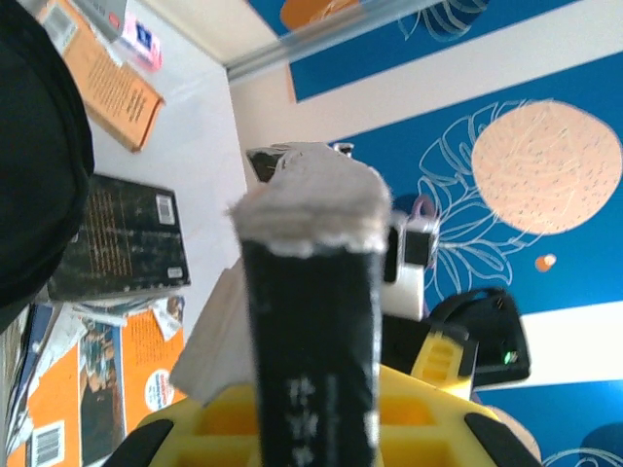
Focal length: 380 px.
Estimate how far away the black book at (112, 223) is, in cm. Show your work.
Real span ≈ 14.5 cm
Endpoints: (109, 177), (119, 296)
Span in the image = √((119 − 109)² + (296 − 177)²) = 119 px
Depth = focal length × real span / span in the image = 380 × 14.5 / 119 = 46.3 cm
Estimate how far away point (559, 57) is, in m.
0.680
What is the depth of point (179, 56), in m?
0.689
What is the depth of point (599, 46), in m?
0.659
